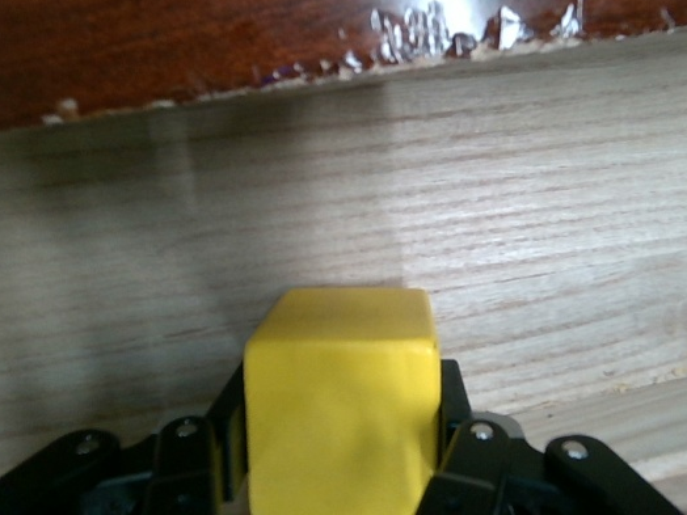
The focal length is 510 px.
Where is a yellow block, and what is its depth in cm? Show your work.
Location: (340, 363)
Edges: (245, 401), (439, 401)
Size in pixels = 439 - 245 = 194 px
Real size: about 5.0 cm
Distance from the camera = focal length * real size / size in pixels = 510 * 5.0 / 194 = 13.1 cm
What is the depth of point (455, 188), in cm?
18.3
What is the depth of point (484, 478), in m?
0.096
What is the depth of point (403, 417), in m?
0.130
